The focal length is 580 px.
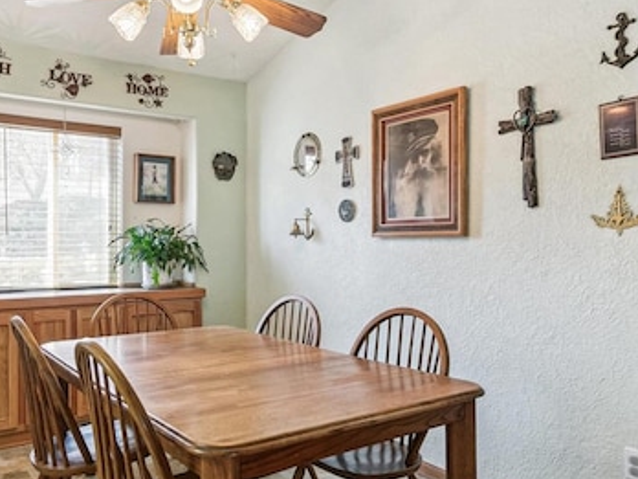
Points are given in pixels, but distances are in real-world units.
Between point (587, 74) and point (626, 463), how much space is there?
1478 millimetres

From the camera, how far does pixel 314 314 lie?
2603mm

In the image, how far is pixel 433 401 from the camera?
5.33ft

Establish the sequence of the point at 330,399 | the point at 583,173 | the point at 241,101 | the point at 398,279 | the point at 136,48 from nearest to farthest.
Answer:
the point at 330,399 → the point at 583,173 → the point at 398,279 → the point at 136,48 → the point at 241,101

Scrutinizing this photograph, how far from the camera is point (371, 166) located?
10.7 feet

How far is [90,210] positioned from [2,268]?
67 centimetres

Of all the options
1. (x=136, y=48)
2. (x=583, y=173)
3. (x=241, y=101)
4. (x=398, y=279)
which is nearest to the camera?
(x=583, y=173)

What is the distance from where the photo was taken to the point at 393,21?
313 cm

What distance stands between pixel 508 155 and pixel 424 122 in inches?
19.9

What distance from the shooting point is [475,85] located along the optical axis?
2.74 meters

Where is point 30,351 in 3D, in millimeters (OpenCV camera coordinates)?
(-900, 349, 1745)

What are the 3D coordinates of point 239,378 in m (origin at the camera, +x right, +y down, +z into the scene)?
(-0.26, 0.45, 1.83)

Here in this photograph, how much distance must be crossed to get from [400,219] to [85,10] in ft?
6.89

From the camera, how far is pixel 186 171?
4254 millimetres

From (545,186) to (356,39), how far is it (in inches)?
57.8

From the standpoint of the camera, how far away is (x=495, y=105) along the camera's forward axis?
105 inches

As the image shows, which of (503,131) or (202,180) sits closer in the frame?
(503,131)

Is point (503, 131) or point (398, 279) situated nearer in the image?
point (503, 131)

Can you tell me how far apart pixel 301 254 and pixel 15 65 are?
2057mm

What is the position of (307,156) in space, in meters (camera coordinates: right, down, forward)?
(-0.08, -0.52, 3.74)

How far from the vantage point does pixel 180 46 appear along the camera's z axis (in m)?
2.08

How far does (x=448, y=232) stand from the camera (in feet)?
9.22

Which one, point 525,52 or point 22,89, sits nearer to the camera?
point 525,52
